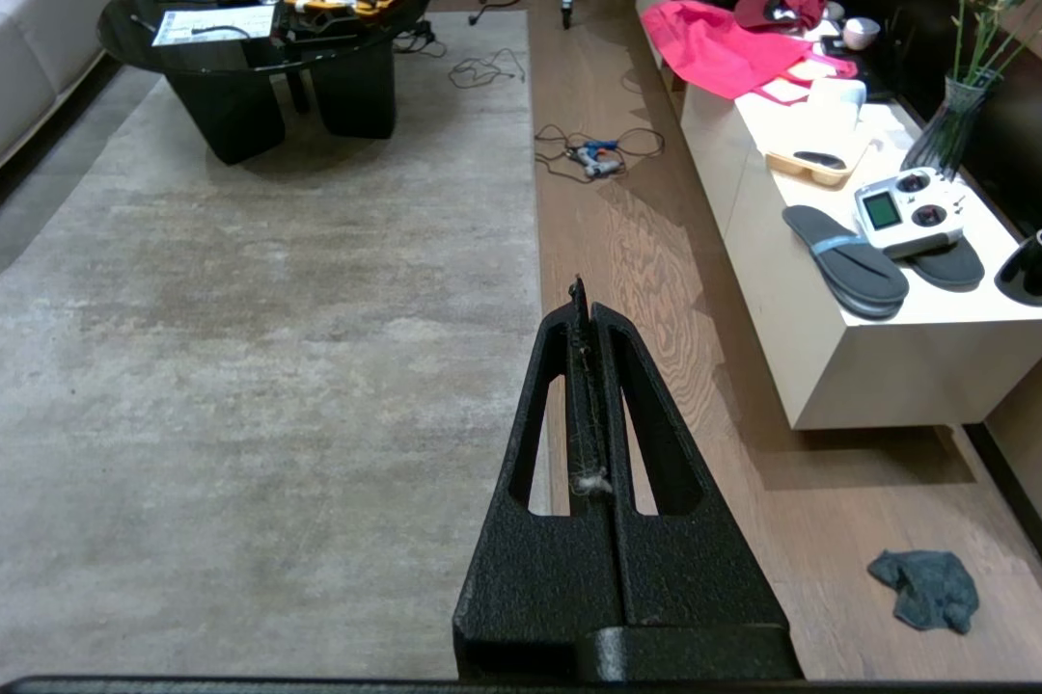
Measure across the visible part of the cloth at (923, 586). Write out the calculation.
Actual size ≈ 13.3 cm
Opposite edges: (922, 630), (924, 550)
Size in the image = sqrt((924 - 922)^2 + (630 - 550)^2) = 80 px
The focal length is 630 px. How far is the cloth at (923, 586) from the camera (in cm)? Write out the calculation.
Depth = focal length * actual size / size in the image = 630 * 13.3 / 80 = 104.7 cm
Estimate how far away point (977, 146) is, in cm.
126.0
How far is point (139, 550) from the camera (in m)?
1.158
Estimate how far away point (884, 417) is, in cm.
117.8
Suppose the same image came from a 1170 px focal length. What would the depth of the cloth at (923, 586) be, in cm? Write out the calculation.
Depth = focal length * actual size / size in the image = 1170 * 13.3 / 80 = 194.5 cm
